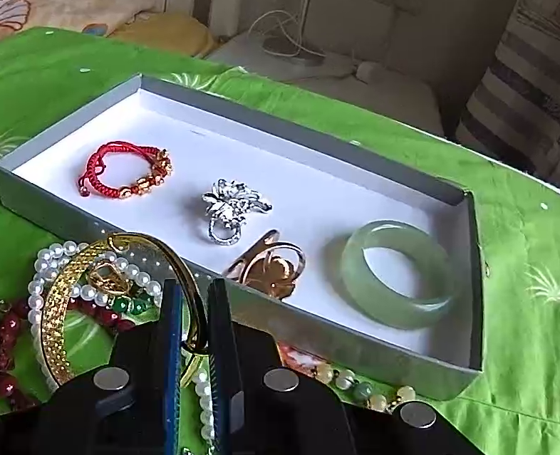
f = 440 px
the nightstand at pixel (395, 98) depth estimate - 92 centimetres
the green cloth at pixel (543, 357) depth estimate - 26 centimetres
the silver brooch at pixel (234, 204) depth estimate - 28 centimetres
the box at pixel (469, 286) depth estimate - 26 centimetres
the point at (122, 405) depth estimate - 7 centimetres
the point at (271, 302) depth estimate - 21 centimetres
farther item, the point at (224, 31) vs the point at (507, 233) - the point at (224, 31)
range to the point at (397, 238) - 29 centimetres
